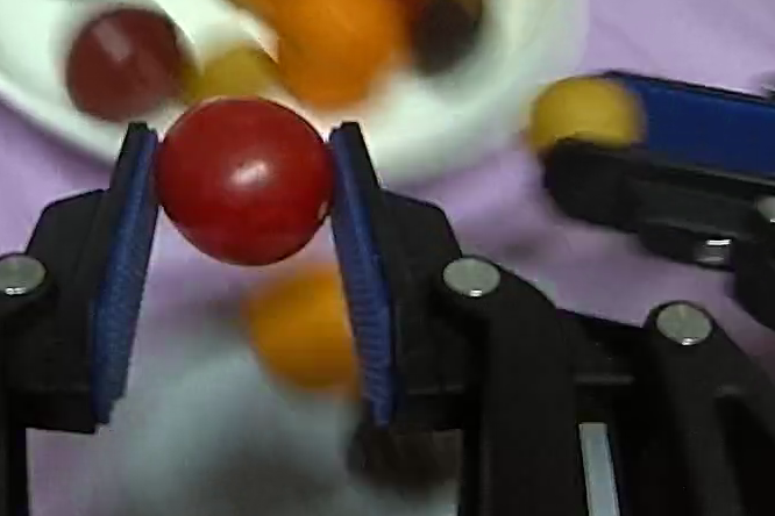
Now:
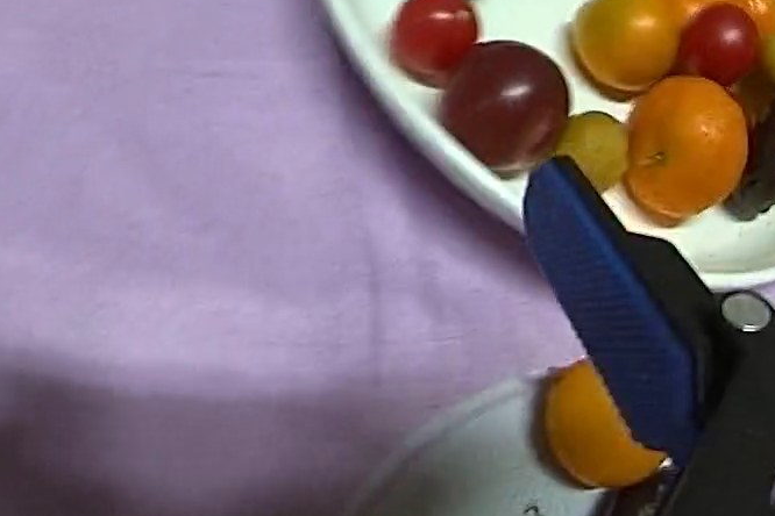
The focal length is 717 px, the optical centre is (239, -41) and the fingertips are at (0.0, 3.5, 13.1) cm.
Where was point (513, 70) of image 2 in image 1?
[114, 37]
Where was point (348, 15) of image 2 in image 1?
out of view
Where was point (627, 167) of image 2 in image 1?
[279, 80]
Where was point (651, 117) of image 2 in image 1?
[292, 24]
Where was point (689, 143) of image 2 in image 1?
[323, 37]
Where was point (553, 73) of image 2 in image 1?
[159, 26]
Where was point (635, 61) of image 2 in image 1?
out of view
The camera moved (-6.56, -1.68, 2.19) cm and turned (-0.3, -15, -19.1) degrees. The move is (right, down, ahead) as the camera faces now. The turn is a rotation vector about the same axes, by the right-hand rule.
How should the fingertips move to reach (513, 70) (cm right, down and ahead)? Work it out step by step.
In image 1: (114, 37)
Lens distortion: too large to triangulate
Depth ≈ 18.6 cm
Right of the camera ≈ 7.6 cm
Down from the camera ≈ 3.1 cm
Offset = (right, down, depth) − fingertips = (7.6, 3.1, 18.6) − (0.0, 3.5, 13.1) = (7.6, -0.4, 5.5) cm
If I closed now, would that point be between the fingertips? no
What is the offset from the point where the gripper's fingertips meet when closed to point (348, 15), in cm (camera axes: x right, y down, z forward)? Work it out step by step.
In image 1: out of view, so can't triangulate
Depth ≈ 20.5 cm
Right of the camera = (x − centre x) × depth ÷ focal length = (348 − 239) × 20.5 ÷ 717 = 3.1 cm
Down from the camera = (y − centre y) × depth ÷ focal length = (15 − (-41)) × 20.5 ÷ 717 = 1.6 cm
Offset = (right, down, depth) − fingertips = (3.1, 1.6, 20.5) − (0.0, 3.5, 13.1) = (3.1, -1.9, 7.4) cm
If I closed now, would that point be between the fingertips? no
